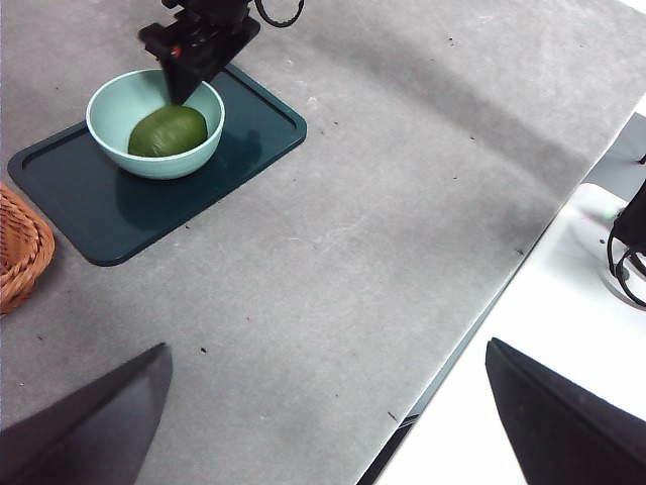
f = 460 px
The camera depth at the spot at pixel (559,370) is 41cm.
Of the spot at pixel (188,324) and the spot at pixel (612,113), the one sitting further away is the spot at pixel (612,113).
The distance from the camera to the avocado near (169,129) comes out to 42cm.
